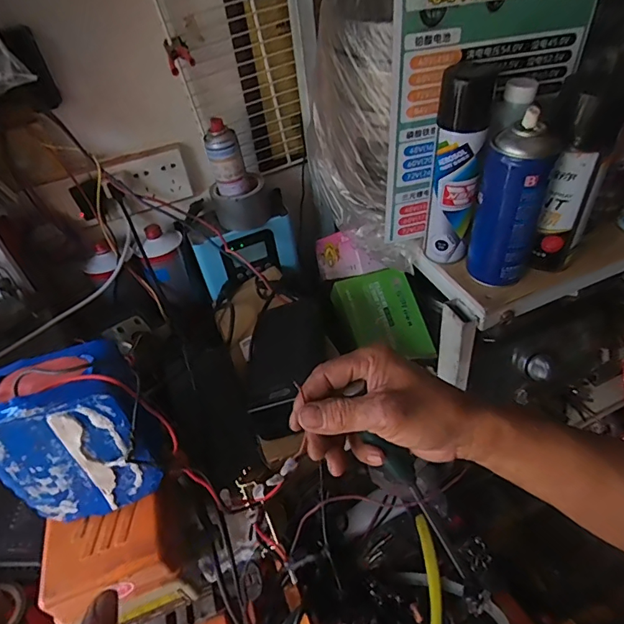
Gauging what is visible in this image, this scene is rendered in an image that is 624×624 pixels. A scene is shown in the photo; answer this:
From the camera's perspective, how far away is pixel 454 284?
1.748 feet

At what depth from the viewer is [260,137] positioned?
0.81 metres

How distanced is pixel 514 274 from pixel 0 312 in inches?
26.67

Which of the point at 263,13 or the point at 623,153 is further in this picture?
the point at 263,13

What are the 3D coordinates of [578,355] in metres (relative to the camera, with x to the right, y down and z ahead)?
(0.450, 0.073, 0.762)

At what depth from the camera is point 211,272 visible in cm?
81.3

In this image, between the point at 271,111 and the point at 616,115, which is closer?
the point at 616,115

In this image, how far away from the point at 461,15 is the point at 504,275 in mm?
260

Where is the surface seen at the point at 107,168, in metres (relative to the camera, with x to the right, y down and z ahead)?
(-0.327, -0.231, 0.734)

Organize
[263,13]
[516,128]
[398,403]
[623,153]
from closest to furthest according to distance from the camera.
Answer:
[398,403] → [516,128] → [623,153] → [263,13]

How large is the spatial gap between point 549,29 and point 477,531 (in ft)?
3.78

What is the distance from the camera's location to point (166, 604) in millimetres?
478

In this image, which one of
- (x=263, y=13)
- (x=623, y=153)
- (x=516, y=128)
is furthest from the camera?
(x=263, y=13)

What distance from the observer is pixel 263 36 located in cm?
73.8

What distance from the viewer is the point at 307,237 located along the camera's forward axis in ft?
3.01

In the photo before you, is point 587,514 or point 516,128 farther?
point 516,128

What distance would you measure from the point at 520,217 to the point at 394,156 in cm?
14.8

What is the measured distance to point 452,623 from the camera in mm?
754

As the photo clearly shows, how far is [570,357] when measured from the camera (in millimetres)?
762

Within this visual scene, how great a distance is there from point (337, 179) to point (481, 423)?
15.40 inches

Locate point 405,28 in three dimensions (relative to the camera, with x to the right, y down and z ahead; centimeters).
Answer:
(8.6, -25.9, 41.0)

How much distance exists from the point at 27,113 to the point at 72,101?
0.222 feet

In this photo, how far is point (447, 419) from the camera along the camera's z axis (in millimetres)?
332
